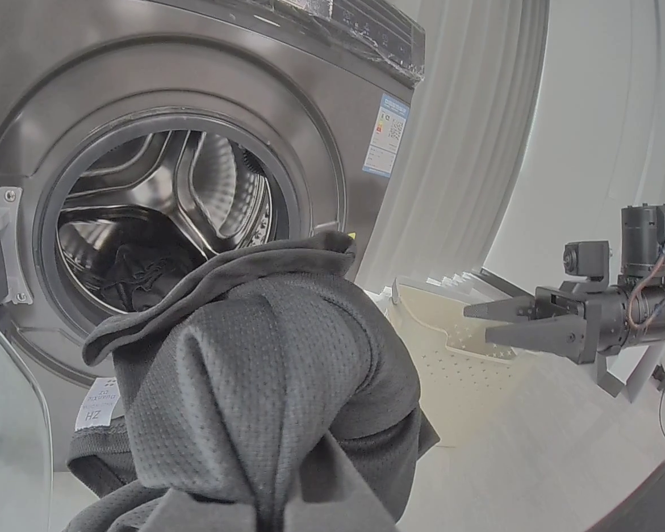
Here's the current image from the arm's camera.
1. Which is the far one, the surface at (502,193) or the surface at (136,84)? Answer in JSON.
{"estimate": "surface at (502,193)"}
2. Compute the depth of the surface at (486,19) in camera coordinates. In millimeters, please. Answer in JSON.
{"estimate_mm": 1104}
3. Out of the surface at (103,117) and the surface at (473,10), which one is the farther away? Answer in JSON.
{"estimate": "surface at (473,10)"}
